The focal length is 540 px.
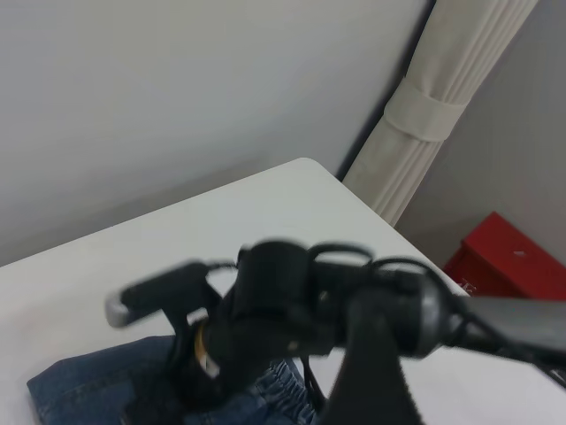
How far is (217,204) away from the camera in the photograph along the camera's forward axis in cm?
85.3

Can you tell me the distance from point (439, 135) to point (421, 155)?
0.081 metres

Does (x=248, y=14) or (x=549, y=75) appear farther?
(x=549, y=75)

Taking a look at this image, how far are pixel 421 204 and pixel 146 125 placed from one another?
1164 millimetres

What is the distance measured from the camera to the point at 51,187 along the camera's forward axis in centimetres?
75.2

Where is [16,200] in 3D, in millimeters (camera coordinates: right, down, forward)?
(-360, -24, 723)

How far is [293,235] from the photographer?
33.81 inches

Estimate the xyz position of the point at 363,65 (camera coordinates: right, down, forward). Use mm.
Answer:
(156, -318, 1133)

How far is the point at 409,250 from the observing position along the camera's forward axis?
0.933 metres

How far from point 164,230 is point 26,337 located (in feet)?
0.784

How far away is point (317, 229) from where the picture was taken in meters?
0.890

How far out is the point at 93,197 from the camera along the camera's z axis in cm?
82.8

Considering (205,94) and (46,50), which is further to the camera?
(205,94)

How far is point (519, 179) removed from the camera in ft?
4.905

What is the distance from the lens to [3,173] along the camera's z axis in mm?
678

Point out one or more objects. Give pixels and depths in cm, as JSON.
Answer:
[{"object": "pants", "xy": [89, 390], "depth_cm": 52.6}]

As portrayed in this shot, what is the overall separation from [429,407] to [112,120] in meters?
0.567

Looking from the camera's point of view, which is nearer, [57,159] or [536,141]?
[57,159]
